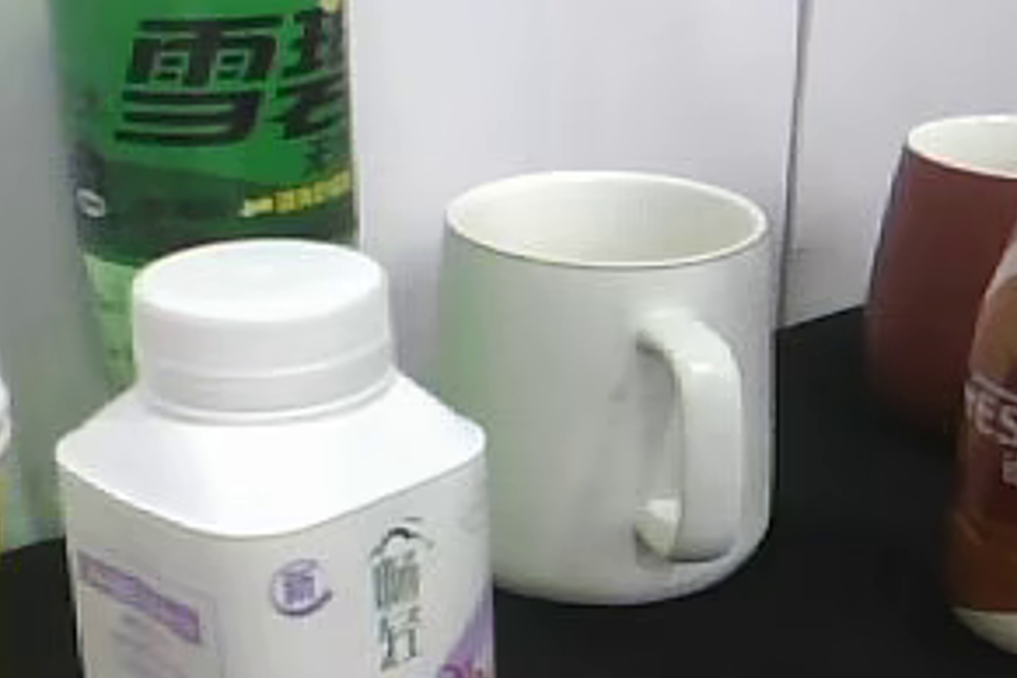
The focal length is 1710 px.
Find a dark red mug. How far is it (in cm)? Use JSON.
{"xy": [955, 256], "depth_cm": 50.3}
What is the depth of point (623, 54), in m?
0.533
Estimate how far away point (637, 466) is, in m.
0.407
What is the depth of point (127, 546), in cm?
26.6
